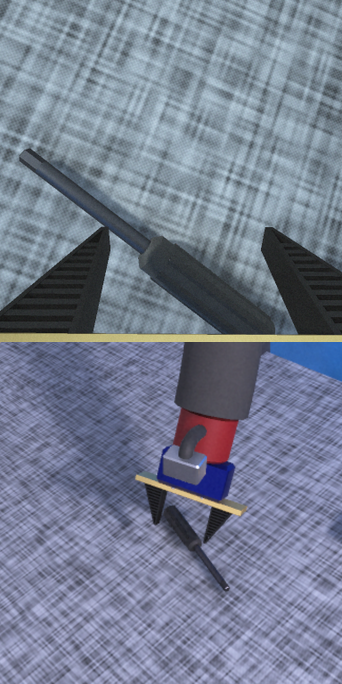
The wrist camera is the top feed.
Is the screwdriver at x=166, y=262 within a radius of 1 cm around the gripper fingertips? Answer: no
